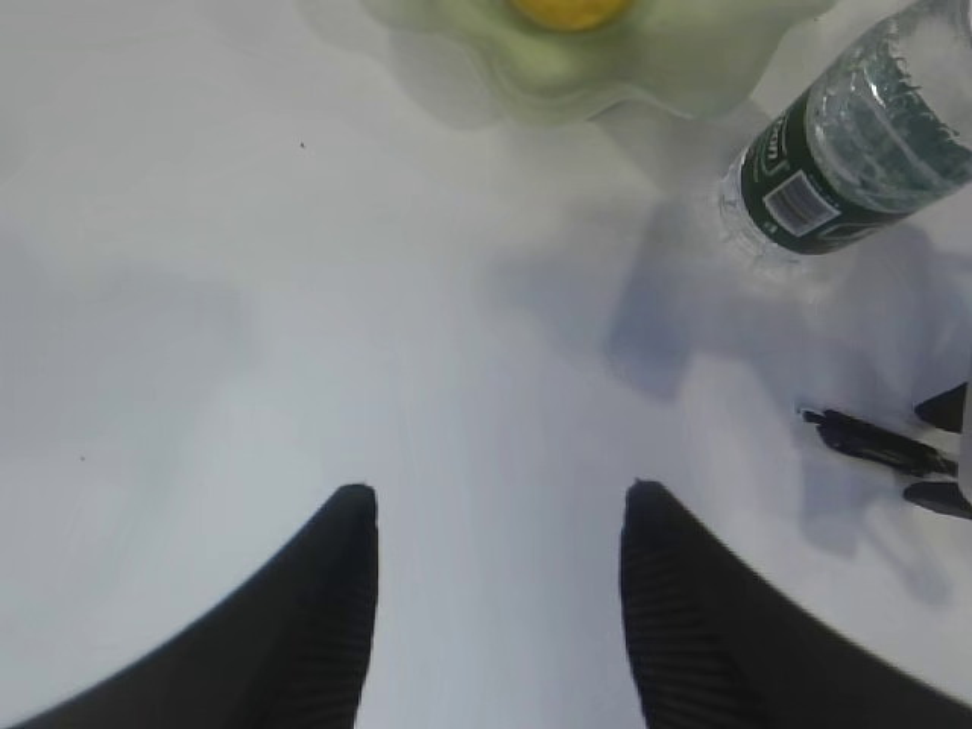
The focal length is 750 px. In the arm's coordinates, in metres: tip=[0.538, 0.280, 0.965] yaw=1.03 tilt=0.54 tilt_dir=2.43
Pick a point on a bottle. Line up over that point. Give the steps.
Bottle: pixel (872, 145)
Going straight down, the gripper lands at: (444, 490)
Offset right in the image: about 0.128 m
Offset up in the image: about 0.112 m
Image right, in the arm's axes = (cos(yaw), sin(yaw)) = (cos(1.03), sin(1.03)) = (0.515, 0.857)
Image up, in the arm's axes = (-sin(yaw), cos(yaw)) = (-0.857, 0.515)
Move = offset right * image right + offset up * image up = 0.128 * (0.515, 0.857) + 0.112 * (-0.857, 0.515) = (-0.030, 0.167) m
Goal = tip + move = (0.538, 0.280) + (-0.030, 0.167) = (0.508, 0.447) m
Length of the move = sqrt((-0.030)^2 + 0.167^2) = 0.170 m
Already lined up (within 0.02 m)? 0.170 >= 0.02, so no
